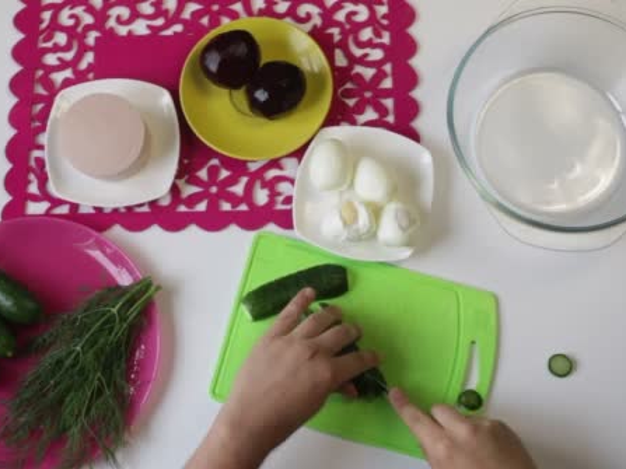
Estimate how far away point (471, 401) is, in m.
0.85
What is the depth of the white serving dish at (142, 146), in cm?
93.5
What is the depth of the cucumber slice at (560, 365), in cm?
86.6
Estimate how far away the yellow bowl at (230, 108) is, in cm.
94.4
